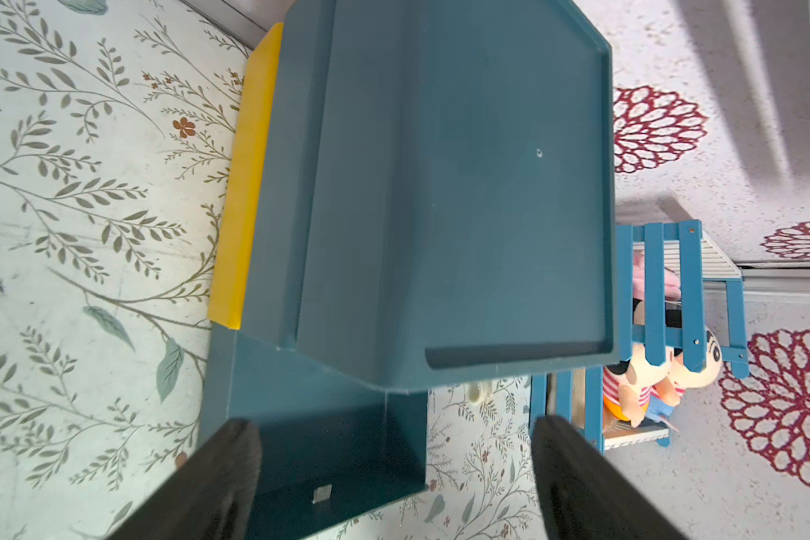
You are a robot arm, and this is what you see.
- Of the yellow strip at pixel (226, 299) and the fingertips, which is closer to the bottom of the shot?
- The fingertips
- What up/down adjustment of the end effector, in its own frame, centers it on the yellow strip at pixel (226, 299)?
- Down by 2.6 inches
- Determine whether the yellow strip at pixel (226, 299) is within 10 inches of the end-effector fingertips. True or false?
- True
